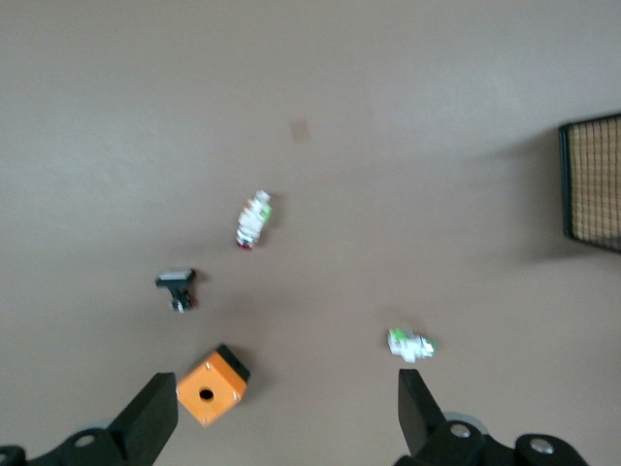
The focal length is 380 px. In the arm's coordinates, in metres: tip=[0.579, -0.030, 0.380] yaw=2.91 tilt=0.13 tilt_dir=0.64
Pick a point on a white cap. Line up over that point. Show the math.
White cap: at (262, 197)
Spot straight below the gripper: (328, 230)
Gap right in the image ≈ -0.091 m
Gap up in the image ≈ 0.049 m
Image right, in the arm's axes = (cos(yaw), sin(yaw)) = (cos(2.91), sin(2.91)) = (-0.973, 0.230)
Image up, in the arm's axes = (-sin(yaw), cos(yaw)) = (-0.230, -0.973)
Move = gap right × image right + gap up × image up = -0.091 × (-0.973, 0.230) + 0.049 × (-0.230, -0.973) = (0.077, -0.069) m
Goal = tip + move = (0.579, -0.030) + (0.077, -0.069) = (0.656, -0.099) m
Length of the move = √(0.077² + (-0.069)²) = 0.103 m
Already lined up (within 0.02 m)? 0.103 ≥ 0.02, so no
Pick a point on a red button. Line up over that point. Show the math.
Red button: at (254, 218)
Spot straight below the gripper: (328, 230)
Gap right in the image ≈ -0.099 m
Gap up in the image ≈ 0.023 m
Image right, in the arm's axes = (cos(yaw), sin(yaw)) = (cos(2.91), sin(2.91)) = (-0.973, 0.230)
Image up, in the arm's axes = (-sin(yaw), cos(yaw)) = (-0.230, -0.973)
Move = gap right × image right + gap up × image up = -0.099 × (-0.973, 0.230) + 0.023 × (-0.230, -0.973) = (0.091, -0.045) m
Goal = tip + move = (0.579, -0.030) + (0.091, -0.045) = (0.670, -0.075) m
Length of the move = √(0.091² + (-0.045)²) = 0.102 m
Already lined up (within 0.02 m)? 0.102 ≥ 0.02, so no
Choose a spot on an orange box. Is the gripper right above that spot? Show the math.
Orange box: at (212, 385)
Spot straight below the gripper: (328, 230)
Gap right in the image ≈ -0.164 m
Gap up in the image ≈ -0.210 m
Image right, in the arm's axes = (cos(yaw), sin(yaw)) = (cos(2.91), sin(2.91)) = (-0.973, 0.230)
Image up, in the arm's axes = (-sin(yaw), cos(yaw)) = (-0.230, -0.973)
Move = gap right × image right + gap up × image up = -0.164 × (-0.973, 0.230) + (-0.210) × (-0.230, -0.973) = (0.208, 0.167) m
Goal = tip + move = (0.579, -0.030) + (0.208, 0.167) = (0.787, 0.137) m
Length of the move = √(0.208² + 0.167²) = 0.267 m
Lined up (within 0.02 m)? 0.267 ≥ 0.02, so no
